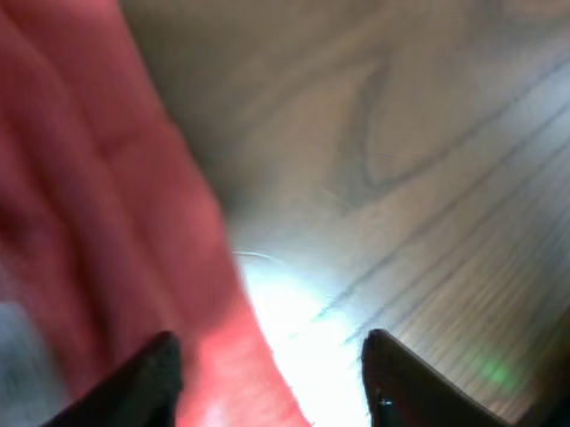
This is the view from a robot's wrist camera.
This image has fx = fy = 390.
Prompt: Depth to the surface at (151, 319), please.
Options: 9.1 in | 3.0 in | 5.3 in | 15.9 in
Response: 5.3 in

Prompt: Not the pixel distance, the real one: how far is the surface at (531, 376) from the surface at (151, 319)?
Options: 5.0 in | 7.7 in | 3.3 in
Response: 7.7 in

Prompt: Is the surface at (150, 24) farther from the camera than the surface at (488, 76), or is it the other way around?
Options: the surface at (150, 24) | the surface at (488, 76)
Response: the surface at (488, 76)

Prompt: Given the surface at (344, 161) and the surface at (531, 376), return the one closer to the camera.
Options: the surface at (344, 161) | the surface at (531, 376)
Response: the surface at (344, 161)

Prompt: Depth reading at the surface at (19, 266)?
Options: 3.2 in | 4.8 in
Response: 4.8 in

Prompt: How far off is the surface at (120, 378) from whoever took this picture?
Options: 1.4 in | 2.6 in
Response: 2.6 in

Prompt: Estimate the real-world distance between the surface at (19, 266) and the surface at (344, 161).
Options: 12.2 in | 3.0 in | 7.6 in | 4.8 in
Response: 4.8 in

